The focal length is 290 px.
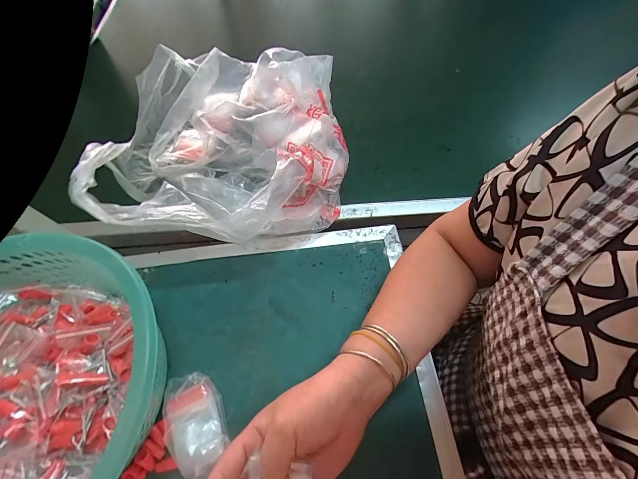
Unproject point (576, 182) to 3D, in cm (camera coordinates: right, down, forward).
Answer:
(16.9, -3.7, 19.1)

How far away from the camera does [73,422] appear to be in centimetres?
24.9

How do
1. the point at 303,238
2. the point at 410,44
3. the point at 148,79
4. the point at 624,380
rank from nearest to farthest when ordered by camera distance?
the point at 624,380 → the point at 410,44 → the point at 303,238 → the point at 148,79

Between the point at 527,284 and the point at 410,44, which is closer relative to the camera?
the point at 527,284

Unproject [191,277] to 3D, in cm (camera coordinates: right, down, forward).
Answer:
(-16.5, 4.9, 37.5)

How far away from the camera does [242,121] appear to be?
16.23 inches

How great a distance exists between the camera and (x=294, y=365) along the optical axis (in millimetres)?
318

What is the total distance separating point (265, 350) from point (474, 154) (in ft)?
1.65

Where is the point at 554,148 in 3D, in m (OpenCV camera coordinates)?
(0.181, -0.070, 0.222)

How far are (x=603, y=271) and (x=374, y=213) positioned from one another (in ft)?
0.81

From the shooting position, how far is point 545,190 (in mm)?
211

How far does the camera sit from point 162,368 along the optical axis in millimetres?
303

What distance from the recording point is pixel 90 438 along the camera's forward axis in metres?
0.24

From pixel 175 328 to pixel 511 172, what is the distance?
0.39m

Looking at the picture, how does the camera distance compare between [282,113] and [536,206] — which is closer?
[536,206]

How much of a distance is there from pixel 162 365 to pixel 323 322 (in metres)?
0.18

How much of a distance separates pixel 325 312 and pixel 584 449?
231 millimetres

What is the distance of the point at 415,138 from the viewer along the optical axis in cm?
49.5

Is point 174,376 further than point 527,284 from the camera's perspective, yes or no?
Yes

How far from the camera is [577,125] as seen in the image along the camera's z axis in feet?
0.70

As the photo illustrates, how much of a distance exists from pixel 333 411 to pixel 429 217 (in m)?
0.28

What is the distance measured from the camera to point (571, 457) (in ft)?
0.61

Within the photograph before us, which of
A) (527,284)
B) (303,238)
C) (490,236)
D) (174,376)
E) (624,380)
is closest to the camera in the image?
(624,380)
